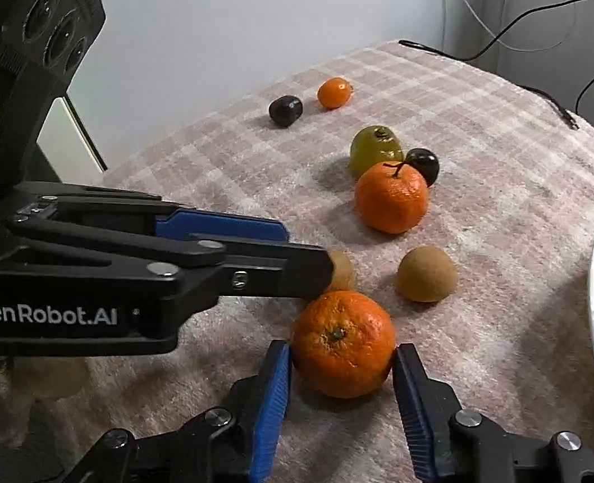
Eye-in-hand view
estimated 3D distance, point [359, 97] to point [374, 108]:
2.4 centimeters.
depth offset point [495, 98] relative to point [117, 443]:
18.8 centimeters.
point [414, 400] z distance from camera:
8.1 centimeters.
